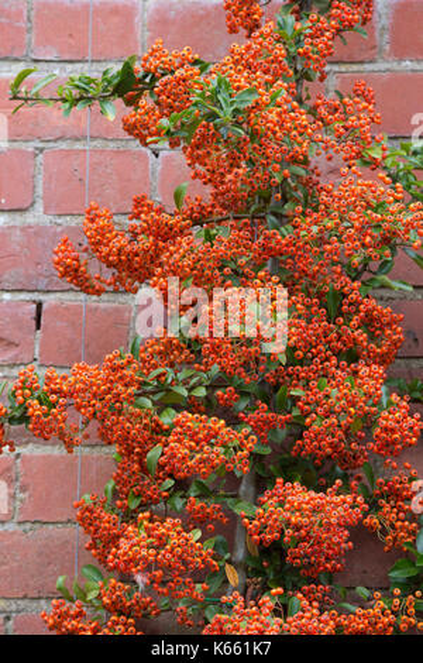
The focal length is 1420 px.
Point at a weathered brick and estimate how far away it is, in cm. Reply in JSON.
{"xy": [103, 179], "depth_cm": 139.0}
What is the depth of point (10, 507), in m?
1.348
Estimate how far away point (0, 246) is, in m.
1.388
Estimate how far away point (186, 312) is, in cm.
122.6
